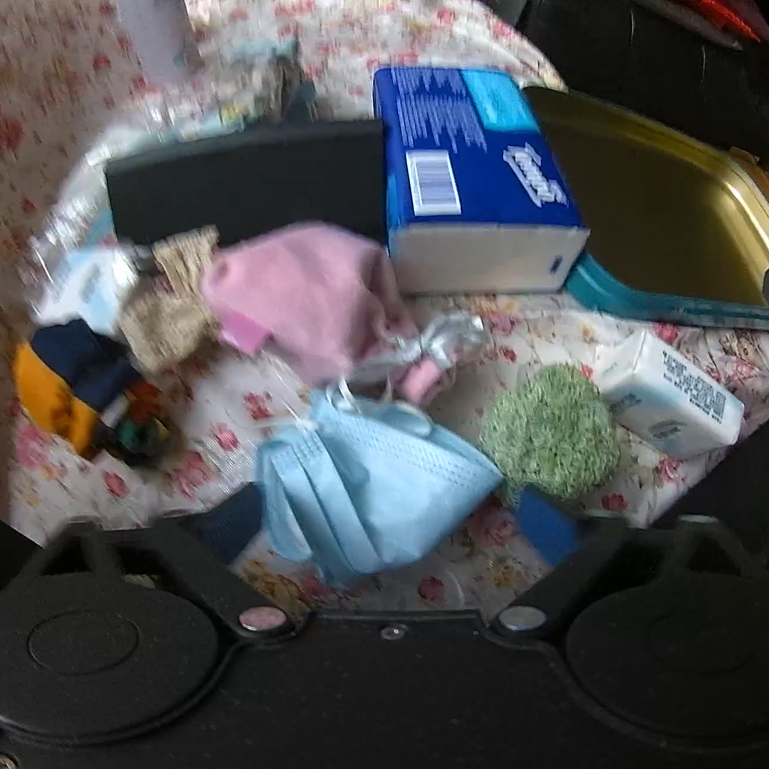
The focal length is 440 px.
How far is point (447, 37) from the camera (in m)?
0.360
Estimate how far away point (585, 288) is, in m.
0.220
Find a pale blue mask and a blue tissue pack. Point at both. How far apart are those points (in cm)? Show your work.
Pale blue mask: pixel (365, 484), depth ≈ 15.0 cm
Blue tissue pack: pixel (480, 206), depth ≈ 18.2 cm
Gap in the image plane ≈ 12.3 cm
Depth gap = 18.2 - 15.0 = 3.2 cm
Total distance = sqrt(gap in the image plane^2 + depth gap^2) = sqrt(12.3^2 + 3.2^2) = 12.7 cm
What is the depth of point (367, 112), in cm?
29.3
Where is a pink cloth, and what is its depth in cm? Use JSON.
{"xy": [313, 294], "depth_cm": 15.8}
